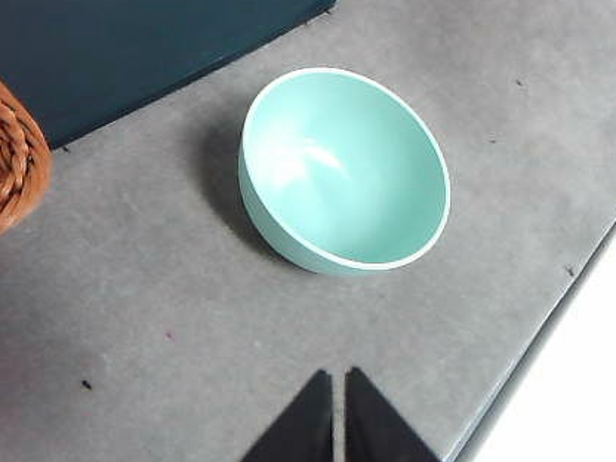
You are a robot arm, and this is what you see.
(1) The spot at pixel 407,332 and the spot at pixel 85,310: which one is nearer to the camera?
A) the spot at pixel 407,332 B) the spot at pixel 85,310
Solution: B
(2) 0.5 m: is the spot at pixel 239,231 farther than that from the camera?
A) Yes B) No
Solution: B
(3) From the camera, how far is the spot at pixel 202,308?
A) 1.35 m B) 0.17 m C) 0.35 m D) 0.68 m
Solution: C
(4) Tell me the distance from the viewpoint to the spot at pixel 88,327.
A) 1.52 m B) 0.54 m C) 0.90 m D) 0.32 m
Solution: D
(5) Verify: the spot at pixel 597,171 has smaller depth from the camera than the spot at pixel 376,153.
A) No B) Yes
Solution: A
